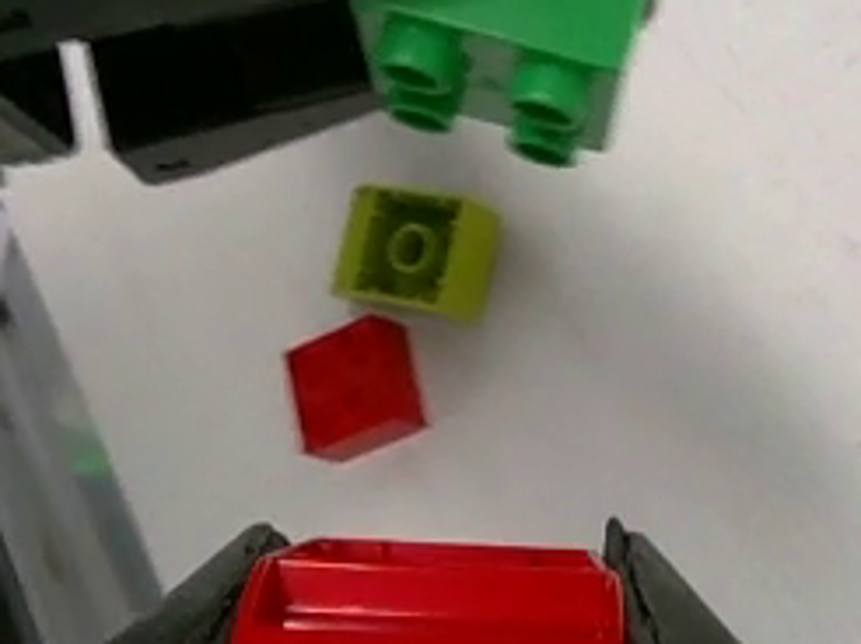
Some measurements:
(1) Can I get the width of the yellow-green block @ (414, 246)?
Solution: 43 millimeters
